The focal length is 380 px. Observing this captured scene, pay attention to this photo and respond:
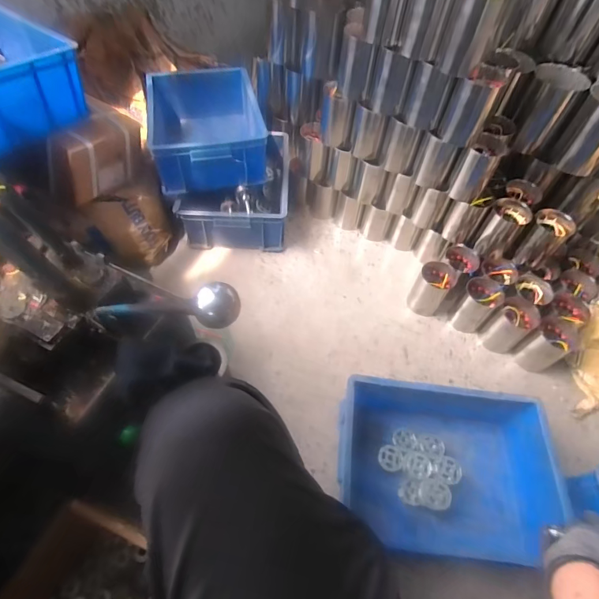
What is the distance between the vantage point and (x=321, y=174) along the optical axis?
1.050m

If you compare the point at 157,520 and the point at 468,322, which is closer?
the point at 157,520

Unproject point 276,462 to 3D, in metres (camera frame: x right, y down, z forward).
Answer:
(-0.022, 0.156, 0.360)

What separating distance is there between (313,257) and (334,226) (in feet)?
0.460

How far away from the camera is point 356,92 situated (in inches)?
34.06

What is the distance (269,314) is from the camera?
3.162ft

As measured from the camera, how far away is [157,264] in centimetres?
100.2

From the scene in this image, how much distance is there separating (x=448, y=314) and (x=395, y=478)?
442mm

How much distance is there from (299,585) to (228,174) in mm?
863

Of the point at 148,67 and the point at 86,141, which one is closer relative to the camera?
the point at 86,141

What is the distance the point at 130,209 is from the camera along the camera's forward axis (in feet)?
2.949

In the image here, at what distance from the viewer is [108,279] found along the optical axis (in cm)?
59.4

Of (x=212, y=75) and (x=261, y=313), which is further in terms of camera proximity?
(x=212, y=75)

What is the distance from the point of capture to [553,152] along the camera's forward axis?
89.0cm

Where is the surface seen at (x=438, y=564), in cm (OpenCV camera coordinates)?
(25.4, 48.5, 68.7)

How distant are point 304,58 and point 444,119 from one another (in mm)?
472

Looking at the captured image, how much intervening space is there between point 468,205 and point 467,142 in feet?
0.507

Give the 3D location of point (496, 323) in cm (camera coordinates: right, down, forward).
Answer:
(47.8, 5.8, 91.2)

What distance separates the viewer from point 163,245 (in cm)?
100.7

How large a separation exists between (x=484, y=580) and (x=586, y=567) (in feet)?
0.949

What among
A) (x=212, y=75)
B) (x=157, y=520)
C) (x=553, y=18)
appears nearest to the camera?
(x=157, y=520)

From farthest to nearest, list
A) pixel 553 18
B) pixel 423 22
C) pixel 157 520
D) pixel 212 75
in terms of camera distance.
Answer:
pixel 212 75, pixel 553 18, pixel 423 22, pixel 157 520

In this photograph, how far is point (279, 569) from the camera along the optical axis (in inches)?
13.01
